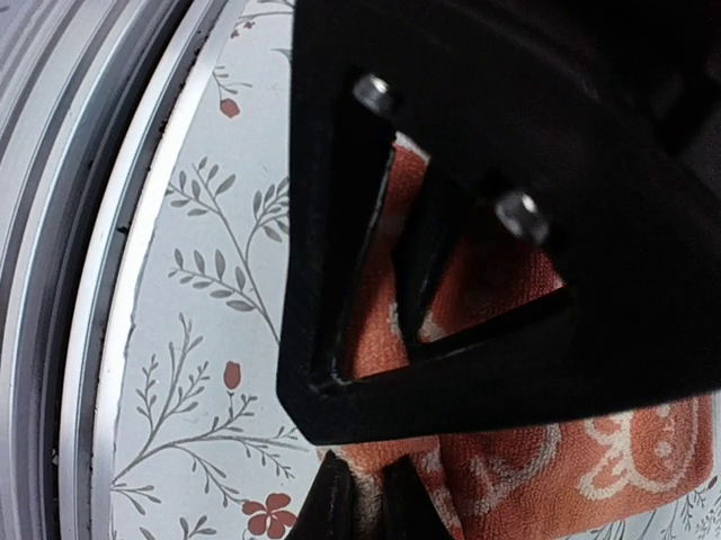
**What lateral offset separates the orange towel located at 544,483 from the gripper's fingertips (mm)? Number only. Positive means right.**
+56

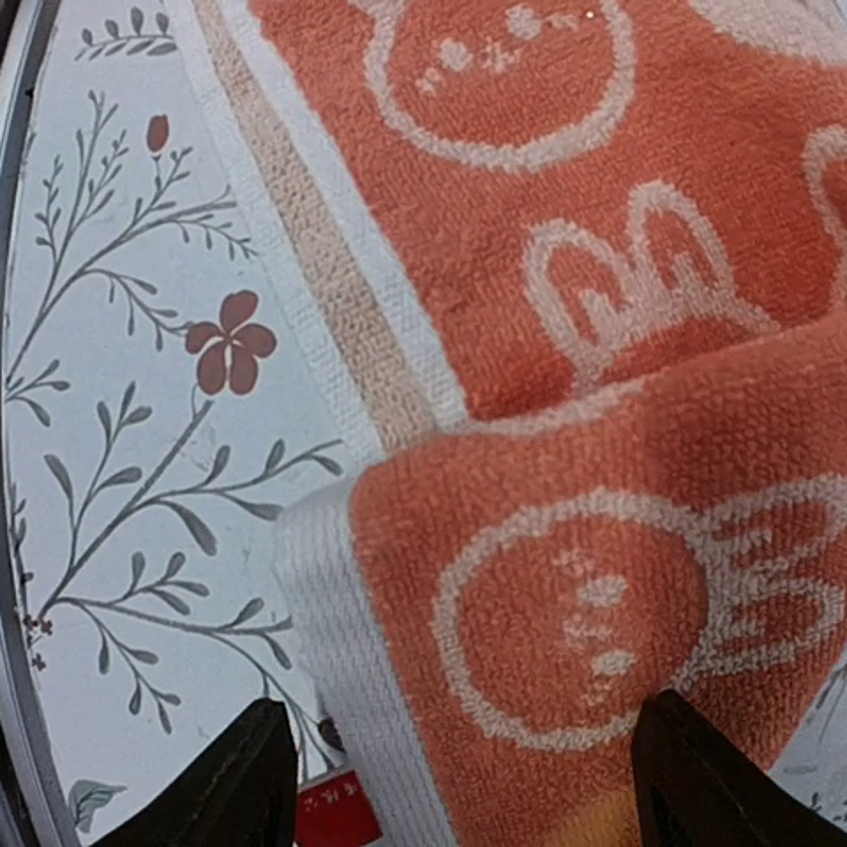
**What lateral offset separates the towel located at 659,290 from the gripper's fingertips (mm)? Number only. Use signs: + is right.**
+34

